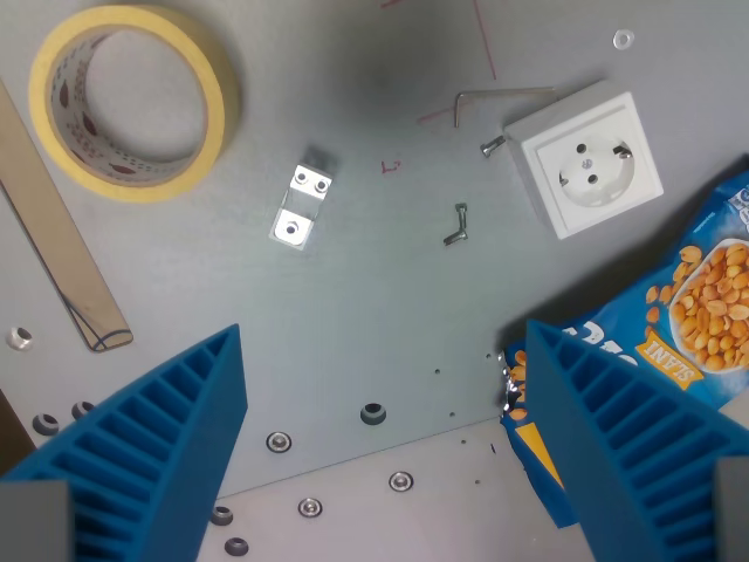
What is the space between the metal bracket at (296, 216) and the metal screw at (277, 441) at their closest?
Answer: roughly 14 centimetres
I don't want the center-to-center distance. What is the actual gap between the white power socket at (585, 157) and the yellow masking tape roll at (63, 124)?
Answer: roughly 15 centimetres
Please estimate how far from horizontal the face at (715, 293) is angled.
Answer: roughly 4°
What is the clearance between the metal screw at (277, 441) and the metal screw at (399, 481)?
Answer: roughly 7 centimetres
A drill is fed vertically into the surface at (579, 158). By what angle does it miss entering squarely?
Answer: roughly 6°
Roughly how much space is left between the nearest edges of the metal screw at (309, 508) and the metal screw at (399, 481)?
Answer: roughly 5 centimetres
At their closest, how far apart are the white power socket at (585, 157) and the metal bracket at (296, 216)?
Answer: roughly 10 centimetres
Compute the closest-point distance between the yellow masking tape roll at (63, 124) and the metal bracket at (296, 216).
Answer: roughly 4 centimetres
